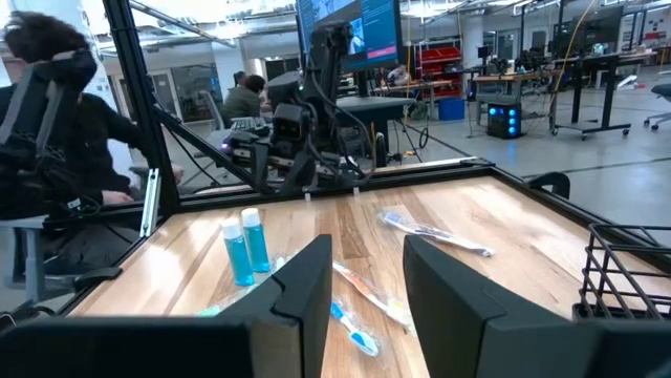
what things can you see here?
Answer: there's a wooden tabletop with two small bottles, some plastic-wrapped items and a black wire basket, with robot arms, people and desks behind it.
Which would the camera see as farther away: the spot at pixel column 518, row 89 or the spot at pixel column 602, row 234?
Answer: Between the spot at pixel column 518, row 89 and the spot at pixel column 602, row 234, the object deeper in the scene is the spot at pixel column 518, row 89.
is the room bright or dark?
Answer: bright, with overhead lights
Identify the one closer to the camera: the spot at pixel column 525, row 102 or the table at pixel column 304, row 229.
Answer: Between the spot at pixel column 525, row 102 and the table at pixel column 304, row 229, the lens is nearest to the table at pixel column 304, row 229.
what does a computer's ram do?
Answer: holds data that's in use, temporarily
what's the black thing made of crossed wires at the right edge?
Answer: it's a wire basket.
